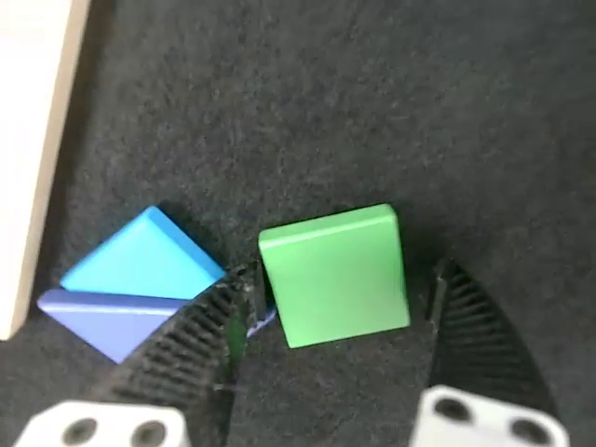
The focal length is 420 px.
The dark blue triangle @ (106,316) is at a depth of 11.4 cm.
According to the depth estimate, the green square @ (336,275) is 11.1 cm from the camera.
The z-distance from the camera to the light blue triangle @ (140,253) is 10.9 cm.
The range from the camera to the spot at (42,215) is 11.2 cm.
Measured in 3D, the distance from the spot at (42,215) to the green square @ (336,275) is 7.9 cm.
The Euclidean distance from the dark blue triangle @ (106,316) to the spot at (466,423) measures 9.0 cm.
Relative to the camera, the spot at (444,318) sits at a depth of 9.8 cm.
